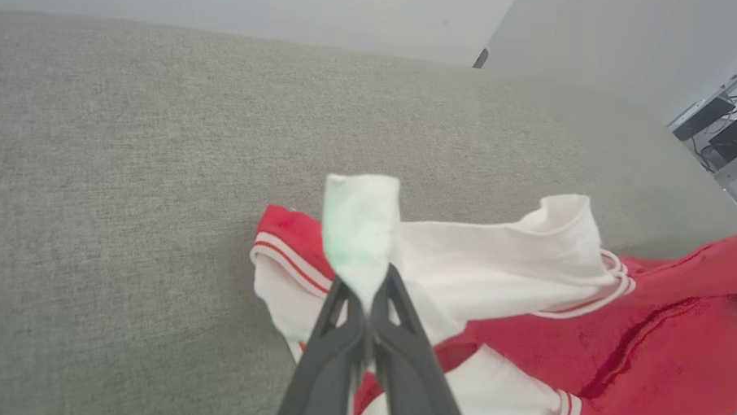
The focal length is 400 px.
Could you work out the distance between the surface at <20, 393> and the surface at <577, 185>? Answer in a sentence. The actual distance between the surface at <20, 393> and the surface at <577, 185> is close to 15.4 in.
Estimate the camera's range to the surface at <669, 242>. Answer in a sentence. Along the camera's viewing axis, the surface at <669, 242> is 14.9 in out.
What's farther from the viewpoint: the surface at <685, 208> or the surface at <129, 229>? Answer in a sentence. In this photo, of the surface at <685, 208> and the surface at <129, 229>, the more distant one is the surface at <685, 208>.
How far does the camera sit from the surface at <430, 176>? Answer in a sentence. In camera coordinates, the surface at <430, 176> has a depth of 11.1 in.
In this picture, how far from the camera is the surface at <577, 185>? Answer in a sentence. Along the camera's viewing axis, the surface at <577, 185> is 14.0 in out.
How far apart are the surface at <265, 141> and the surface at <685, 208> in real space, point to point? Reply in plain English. Straight-line distance, the surface at <265, 141> to the surface at <685, 208>: 18.6 in.
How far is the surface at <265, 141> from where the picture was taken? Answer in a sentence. The estimated depth of the surface at <265, 141> from the camera is 9.8 in.
